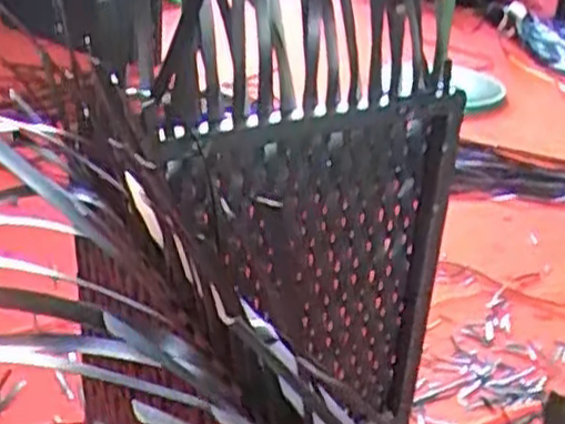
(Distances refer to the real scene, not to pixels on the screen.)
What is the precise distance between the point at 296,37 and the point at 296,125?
0.06 metres

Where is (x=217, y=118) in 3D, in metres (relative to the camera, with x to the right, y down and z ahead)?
(-0.041, -0.059, 0.533)

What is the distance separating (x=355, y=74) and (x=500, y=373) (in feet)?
3.02

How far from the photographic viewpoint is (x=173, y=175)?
1.741ft

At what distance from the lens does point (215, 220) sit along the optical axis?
0.57m

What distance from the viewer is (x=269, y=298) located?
24.75 inches

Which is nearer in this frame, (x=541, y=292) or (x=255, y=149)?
(x=255, y=149)

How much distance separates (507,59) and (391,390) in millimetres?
2294

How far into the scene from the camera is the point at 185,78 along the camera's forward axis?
0.51 metres

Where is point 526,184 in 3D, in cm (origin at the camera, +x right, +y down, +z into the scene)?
(58.9, -6.6, 205.4)

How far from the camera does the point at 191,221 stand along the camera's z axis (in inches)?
21.95

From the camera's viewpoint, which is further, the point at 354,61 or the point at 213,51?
the point at 354,61

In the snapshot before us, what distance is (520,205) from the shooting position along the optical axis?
1.95 meters

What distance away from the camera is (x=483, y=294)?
154.2cm

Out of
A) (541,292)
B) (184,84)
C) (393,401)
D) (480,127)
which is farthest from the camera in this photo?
(480,127)

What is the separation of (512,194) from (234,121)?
158.5cm

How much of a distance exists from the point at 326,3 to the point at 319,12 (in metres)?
0.01

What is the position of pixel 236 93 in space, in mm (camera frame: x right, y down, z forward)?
(-29, -74, 534)

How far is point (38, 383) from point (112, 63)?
32.48 inches

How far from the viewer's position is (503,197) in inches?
79.44

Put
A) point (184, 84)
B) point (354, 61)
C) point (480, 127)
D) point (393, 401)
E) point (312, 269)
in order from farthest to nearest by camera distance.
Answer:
point (480, 127) → point (393, 401) → point (312, 269) → point (354, 61) → point (184, 84)

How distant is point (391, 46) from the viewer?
590 millimetres

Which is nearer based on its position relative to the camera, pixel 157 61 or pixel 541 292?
pixel 157 61
